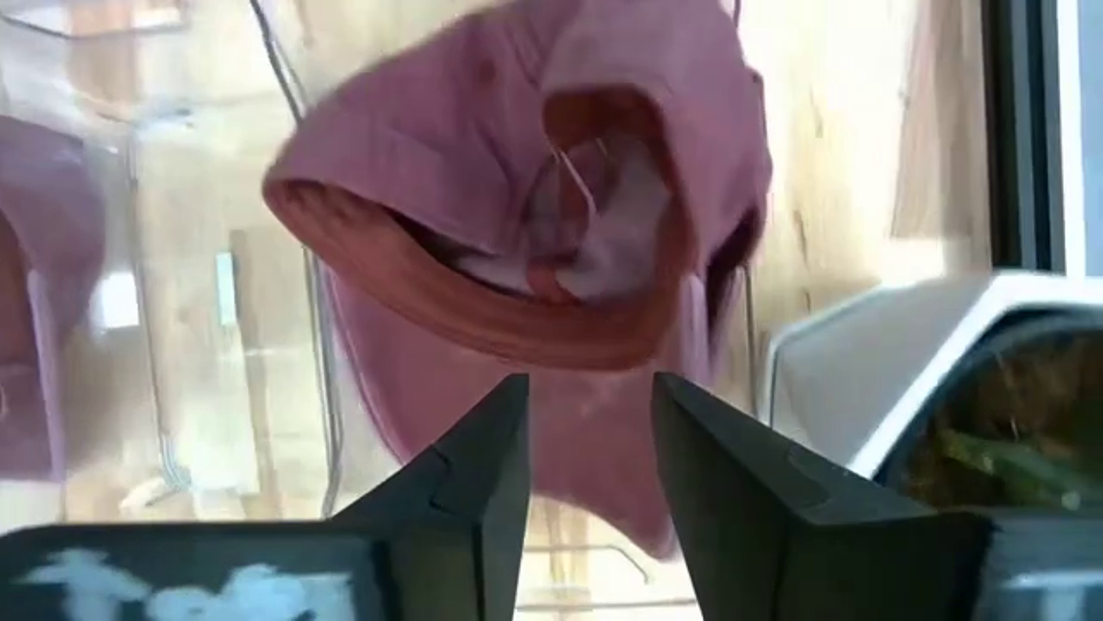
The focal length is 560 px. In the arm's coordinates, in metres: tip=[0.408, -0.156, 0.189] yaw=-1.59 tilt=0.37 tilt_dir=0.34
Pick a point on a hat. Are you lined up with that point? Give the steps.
Hat: pixel (536, 225)
Going straight down, the gripper lands at: (615, 352)
Offset right in the image ≈ -0.034 m
Offset up in the image ≈ 0.052 m
Image right, in the arm's axes = (cos(yaw), sin(yaw)) = (cos(-1.59), sin(-1.59)) = (-0.019, -1.000)
Image up, in the arm's axes = (-sin(yaw), cos(yaw)) = (1.000, -0.019)
Move = offset right × image right + offset up × image up = -0.034 × (-0.019, -1.000) + 0.052 × (1.000, -0.019) = (0.053, 0.033) m
Target = tip + move = (0.408, -0.156) + (0.053, 0.033) = (0.461, -0.123) m
Length of the move = √(0.053² + 0.033²) = 0.062 m
Lined up (within 0.02 m)? 0.062 ≥ 0.02, so no
